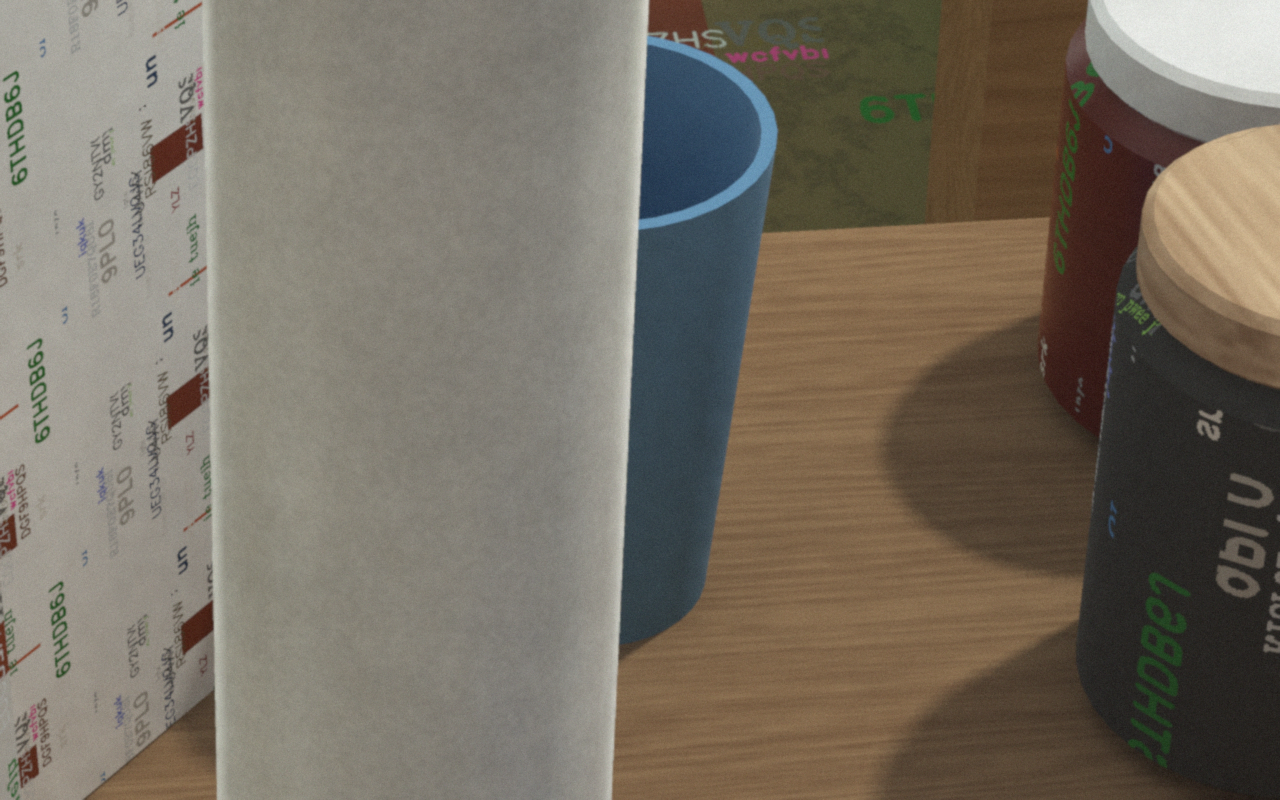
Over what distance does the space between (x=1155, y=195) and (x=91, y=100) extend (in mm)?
196

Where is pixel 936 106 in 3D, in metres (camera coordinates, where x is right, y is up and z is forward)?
(0.137, 0.136, 1.876)

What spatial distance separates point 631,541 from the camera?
31.40 inches

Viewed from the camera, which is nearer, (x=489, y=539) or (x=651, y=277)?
(x=489, y=539)

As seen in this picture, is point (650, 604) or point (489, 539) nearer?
point (489, 539)

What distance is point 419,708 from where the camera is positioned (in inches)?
15.59

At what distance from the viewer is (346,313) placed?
37.3 centimetres

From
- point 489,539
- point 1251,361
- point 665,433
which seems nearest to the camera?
point 489,539

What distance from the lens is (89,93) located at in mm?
694

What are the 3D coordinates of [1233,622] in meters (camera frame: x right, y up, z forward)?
(0.110, -0.041, 0.754)

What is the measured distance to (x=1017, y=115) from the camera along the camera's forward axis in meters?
1.772

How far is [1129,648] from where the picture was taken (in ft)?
2.546

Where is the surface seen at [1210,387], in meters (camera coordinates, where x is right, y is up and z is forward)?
(0.103, 0.002, 0.730)

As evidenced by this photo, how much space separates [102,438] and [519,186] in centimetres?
38.0

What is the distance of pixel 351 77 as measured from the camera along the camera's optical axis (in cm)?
35.9

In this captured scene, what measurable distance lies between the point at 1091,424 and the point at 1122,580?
0.321 feet

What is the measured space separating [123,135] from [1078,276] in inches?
9.14

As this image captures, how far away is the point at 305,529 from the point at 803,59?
178.9cm

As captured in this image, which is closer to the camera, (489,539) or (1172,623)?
(489,539)

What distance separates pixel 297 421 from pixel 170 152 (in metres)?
0.346

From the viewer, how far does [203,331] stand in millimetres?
752

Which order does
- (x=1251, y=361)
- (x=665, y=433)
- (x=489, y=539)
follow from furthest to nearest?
(x=665, y=433)
(x=1251, y=361)
(x=489, y=539)

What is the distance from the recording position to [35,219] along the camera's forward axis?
2.279ft
